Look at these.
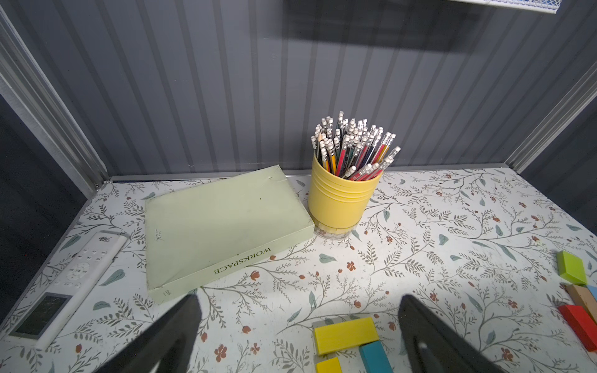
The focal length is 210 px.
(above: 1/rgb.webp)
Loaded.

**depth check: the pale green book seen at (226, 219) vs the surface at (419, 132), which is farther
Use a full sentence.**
Between the surface at (419, 132) and the pale green book seen at (226, 219), the one that lies farther from the camera is the surface at (419, 132).

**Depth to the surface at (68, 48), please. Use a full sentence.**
The z-distance from the camera to the surface at (68, 48) is 0.345 m.

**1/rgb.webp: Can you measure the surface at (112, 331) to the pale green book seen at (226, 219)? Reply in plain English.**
Straight-line distance, the surface at (112, 331) to the pale green book seen at (226, 219): 0.204 m.

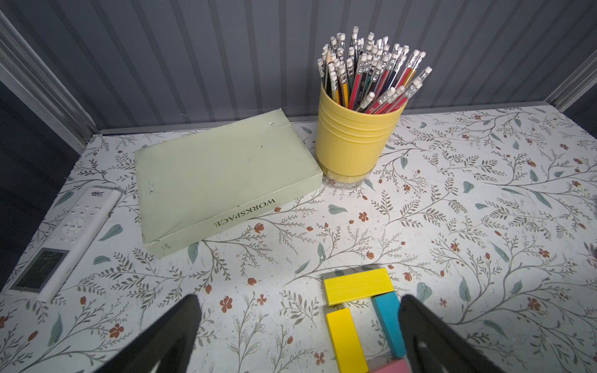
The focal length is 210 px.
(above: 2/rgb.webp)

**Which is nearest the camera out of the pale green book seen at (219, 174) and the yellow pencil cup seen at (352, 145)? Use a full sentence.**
Of the two, the pale green book seen at (219, 174) and the yellow pencil cup seen at (352, 145), the one nearest the camera is the yellow pencil cup.

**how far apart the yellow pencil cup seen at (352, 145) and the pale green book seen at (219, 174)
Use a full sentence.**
The estimated distance from the pale green book seen at (219, 174) to the yellow pencil cup seen at (352, 145) is 0.208 m.

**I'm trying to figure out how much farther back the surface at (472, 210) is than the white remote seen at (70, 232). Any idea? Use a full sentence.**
Subtracting the depth of the white remote seen at (70, 232) from that of the surface at (472, 210) gives 0.065 m.

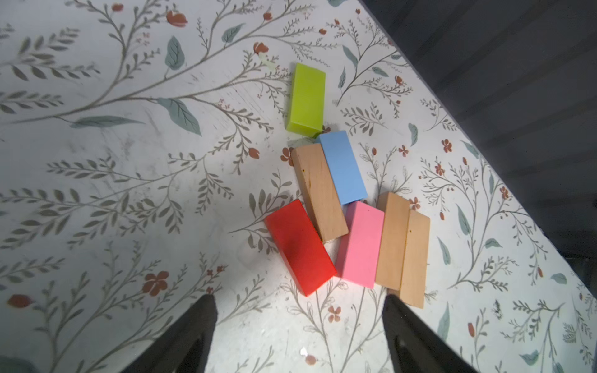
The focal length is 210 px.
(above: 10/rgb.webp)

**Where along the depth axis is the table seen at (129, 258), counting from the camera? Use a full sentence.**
Relative to the camera, the table seen at (129, 258) sits at a depth of 0.133 m.

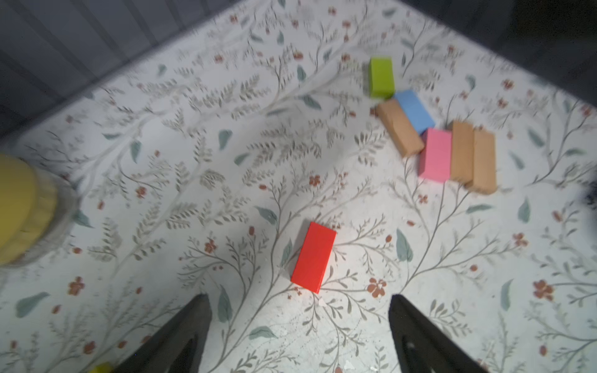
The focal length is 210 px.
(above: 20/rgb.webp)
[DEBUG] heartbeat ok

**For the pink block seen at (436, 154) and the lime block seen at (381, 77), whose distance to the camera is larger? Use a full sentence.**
Depth comparison of the pink block seen at (436, 154) and the lime block seen at (381, 77): the farther is the lime block.

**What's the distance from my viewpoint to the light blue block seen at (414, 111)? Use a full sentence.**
Looking through the camera, the light blue block seen at (414, 111) is about 0.270 m away.

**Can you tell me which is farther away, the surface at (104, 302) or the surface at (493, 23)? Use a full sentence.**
Comparing how far the surface at (104, 302) and the surface at (493, 23) are from the camera, the farther is the surface at (493, 23).

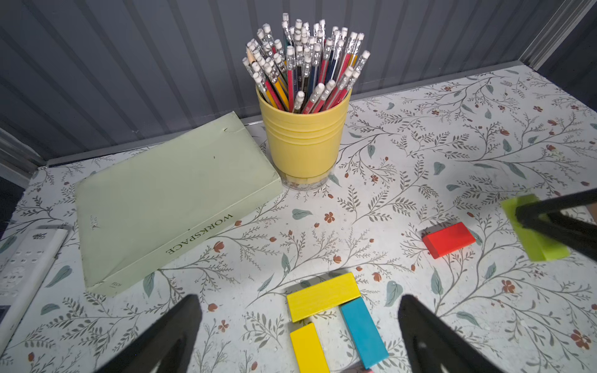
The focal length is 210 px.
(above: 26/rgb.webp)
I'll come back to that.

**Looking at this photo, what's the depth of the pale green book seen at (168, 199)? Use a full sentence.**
The estimated depth of the pale green book seen at (168, 199) from the camera is 0.307 m.

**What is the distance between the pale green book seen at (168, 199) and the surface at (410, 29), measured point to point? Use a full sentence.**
Measured in 3D, the distance from the pale green book seen at (168, 199) to the surface at (410, 29) is 0.545 m.

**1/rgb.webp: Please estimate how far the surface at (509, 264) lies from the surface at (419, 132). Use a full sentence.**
From the surface at (509, 264) to the surface at (419, 132) it is 0.333 m.

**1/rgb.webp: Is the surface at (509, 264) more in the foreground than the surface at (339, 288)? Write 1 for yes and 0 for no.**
0

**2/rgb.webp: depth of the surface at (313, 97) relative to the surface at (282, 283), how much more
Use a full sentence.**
The surface at (313, 97) is farther from the camera than the surface at (282, 283) by 0.205 m.

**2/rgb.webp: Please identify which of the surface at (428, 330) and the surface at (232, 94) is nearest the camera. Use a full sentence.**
Measured from the camera, the closer of the surface at (428, 330) and the surface at (232, 94) is the surface at (428, 330).

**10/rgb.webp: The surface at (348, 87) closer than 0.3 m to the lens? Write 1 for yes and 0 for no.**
1

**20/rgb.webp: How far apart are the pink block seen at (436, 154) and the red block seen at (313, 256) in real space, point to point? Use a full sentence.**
The direct distance between the pink block seen at (436, 154) and the red block seen at (313, 256) works out to 0.183 m.

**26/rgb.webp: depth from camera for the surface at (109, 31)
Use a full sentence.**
The surface at (109, 31) appears at a camera distance of 0.314 m.

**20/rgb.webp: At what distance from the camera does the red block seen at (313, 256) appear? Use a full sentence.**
The red block seen at (313, 256) has a depth from the camera of 0.213 m.

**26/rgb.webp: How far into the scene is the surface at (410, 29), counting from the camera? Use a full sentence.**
Along the camera's viewing axis, the surface at (410, 29) is 0.431 m out.

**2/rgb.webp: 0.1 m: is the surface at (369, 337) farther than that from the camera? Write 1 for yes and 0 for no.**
1

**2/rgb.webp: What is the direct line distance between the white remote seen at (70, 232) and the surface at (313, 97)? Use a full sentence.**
The vector from the white remote seen at (70, 232) to the surface at (313, 97) has a length of 0.483 m.

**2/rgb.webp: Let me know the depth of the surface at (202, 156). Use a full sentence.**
The distance between the lens and the surface at (202, 156) is 0.353 m.

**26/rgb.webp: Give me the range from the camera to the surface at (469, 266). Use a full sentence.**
The surface at (469, 266) sits 0.283 m from the camera.

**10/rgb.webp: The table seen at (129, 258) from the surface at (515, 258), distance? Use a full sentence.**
A straight line from the table seen at (129, 258) to the surface at (515, 258) would be 0.375 m long.

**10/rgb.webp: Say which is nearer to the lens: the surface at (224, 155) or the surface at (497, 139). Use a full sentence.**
From the camera's viewpoint, the closer of the surface at (224, 155) and the surface at (497, 139) is the surface at (224, 155).

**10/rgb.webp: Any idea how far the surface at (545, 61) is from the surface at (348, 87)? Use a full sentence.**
Measured point to point, the surface at (545, 61) and the surface at (348, 87) are 0.233 m apart.

